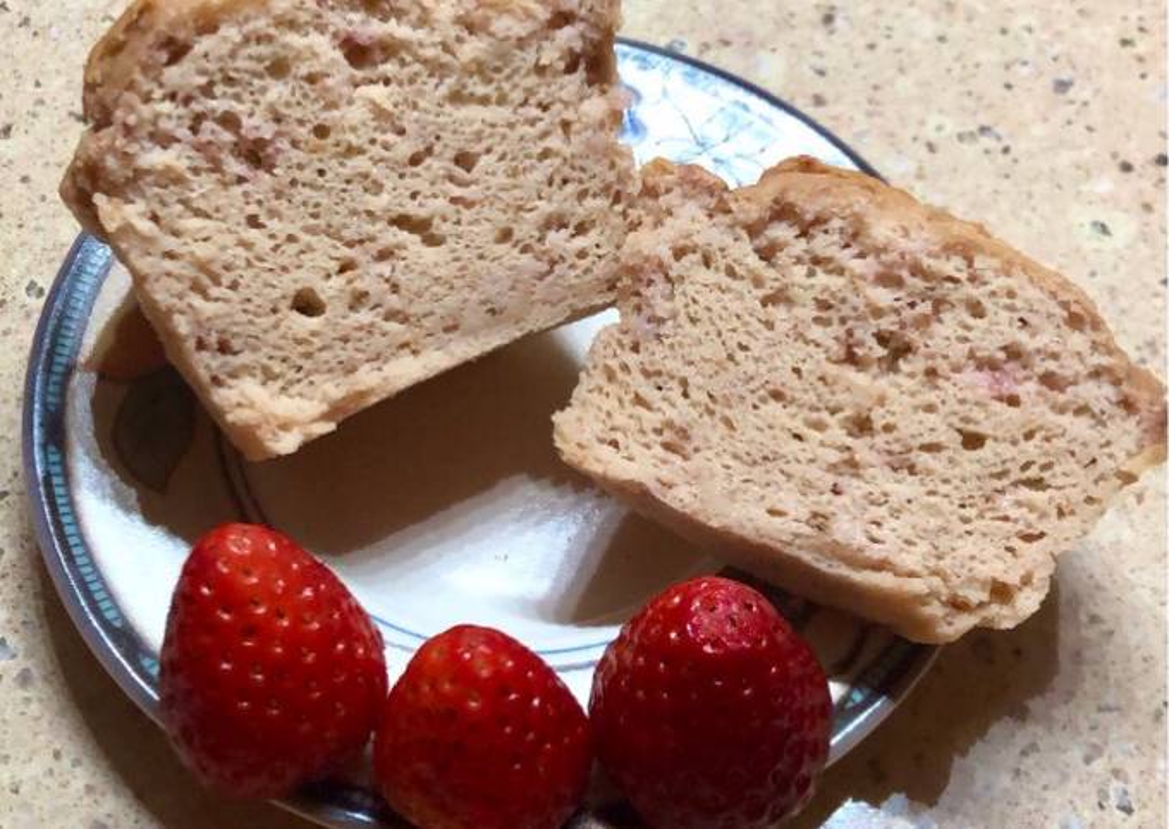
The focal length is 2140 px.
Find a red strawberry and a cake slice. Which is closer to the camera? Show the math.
Red strawberry: at (265, 666), depth ≈ 28.3 cm
Cake slice: at (860, 396), depth ≈ 32.2 cm
Comparison: 28.3 < 32.2
Closer to the camera: red strawberry
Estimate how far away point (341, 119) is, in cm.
32.5
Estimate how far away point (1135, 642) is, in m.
0.342
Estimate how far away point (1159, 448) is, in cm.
32.1
